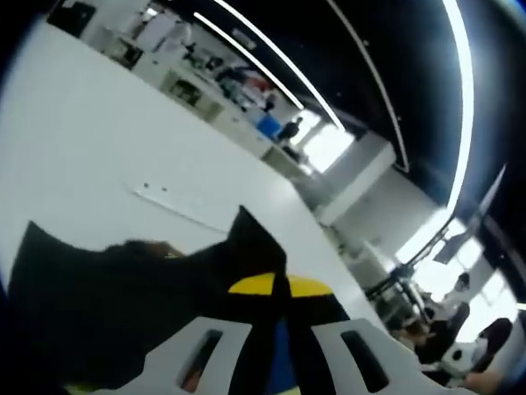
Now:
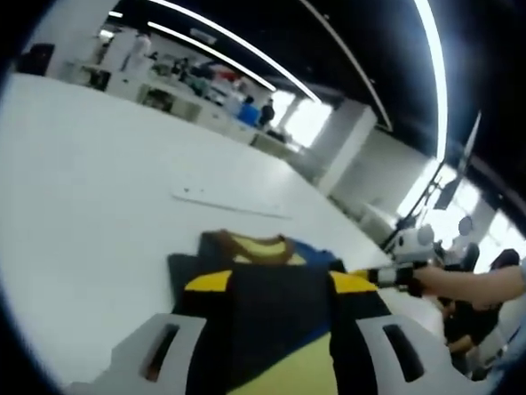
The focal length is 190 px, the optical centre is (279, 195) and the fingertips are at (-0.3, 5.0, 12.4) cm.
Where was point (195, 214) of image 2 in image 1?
[143, 217]
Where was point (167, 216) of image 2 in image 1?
[109, 210]
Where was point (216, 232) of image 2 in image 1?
[152, 243]
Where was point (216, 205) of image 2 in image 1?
[173, 212]
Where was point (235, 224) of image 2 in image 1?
[185, 239]
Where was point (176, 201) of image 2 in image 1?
[131, 197]
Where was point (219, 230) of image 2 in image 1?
[159, 242]
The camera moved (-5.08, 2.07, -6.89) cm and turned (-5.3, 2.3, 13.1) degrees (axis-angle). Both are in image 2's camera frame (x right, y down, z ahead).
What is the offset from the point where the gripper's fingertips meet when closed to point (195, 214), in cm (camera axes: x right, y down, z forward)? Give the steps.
In image 1: (143, 217)
Lens distortion: too large to triangulate
Depth ≈ 26.3 cm
Right of the camera ≈ -12.6 cm
Down from the camera ≈ 2.9 cm
Offset = (right, down, depth) − fingertips = (-12.6, 2.9, 26.3) − (-0.3, 5.0, 12.4) = (-12.3, -2.1, 13.9) cm
Between the fingers? no
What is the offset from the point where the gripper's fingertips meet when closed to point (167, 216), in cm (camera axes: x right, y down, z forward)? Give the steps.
In image 1: (109, 210)
Lens distortion: too large to triangulate
Depth ≈ 22.1 cm
Right of the camera ≈ -15.0 cm
Down from the camera ≈ 2.9 cm
Offset = (right, down, depth) − fingertips = (-15.0, 2.9, 22.1) − (-0.3, 5.0, 12.4) = (-14.7, -2.1, 9.7) cm
Between the fingers? no
